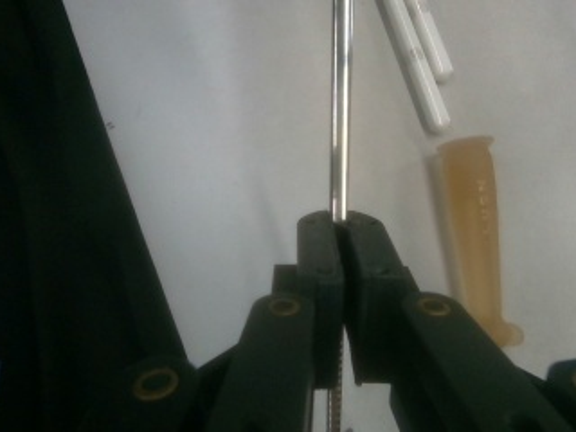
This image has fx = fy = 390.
Give me the depth of the spot at pixel (112,119). Use cm. Digits only. -> 15.5
Check whether the distance from the camera to the spot at pixel (65,134) exceeds 7cm. -> Yes.
Looking at this photo, what's the depth of the spot at pixel (258,112)? Use cm. Digits only. -> 15.8
Along the viewing direction, how far away is the spot at pixel (512,103)? Use cm. Digits only. -> 16.3
Camera-to-spot at pixel (479,240) range? Use cm. Digits only. -> 14.6
